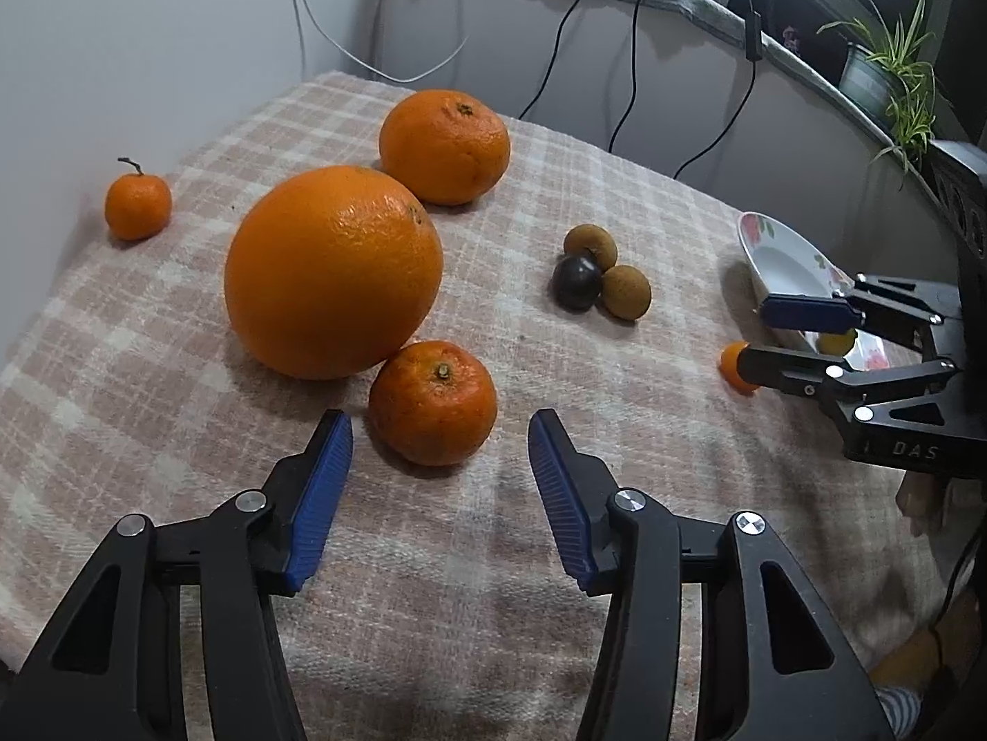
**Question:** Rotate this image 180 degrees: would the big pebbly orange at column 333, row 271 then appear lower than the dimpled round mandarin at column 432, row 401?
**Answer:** Yes

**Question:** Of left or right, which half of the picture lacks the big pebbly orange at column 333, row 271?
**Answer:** Right

